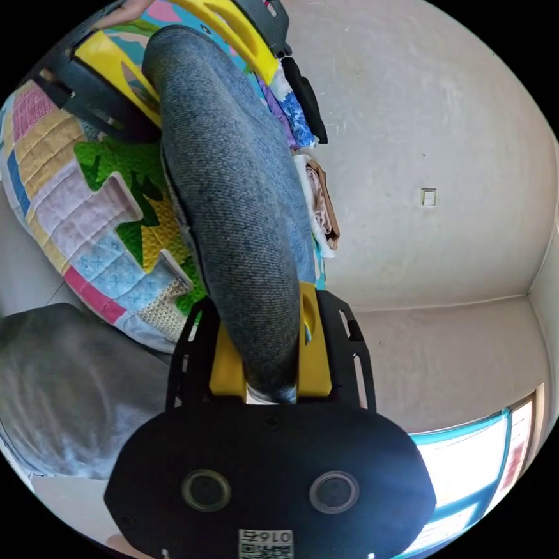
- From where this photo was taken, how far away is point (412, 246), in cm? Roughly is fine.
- 134 centimeters
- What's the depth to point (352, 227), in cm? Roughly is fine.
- 143 centimeters
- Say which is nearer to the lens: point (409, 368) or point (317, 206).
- Point (317, 206)
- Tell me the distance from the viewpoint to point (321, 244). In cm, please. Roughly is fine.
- 104 centimeters
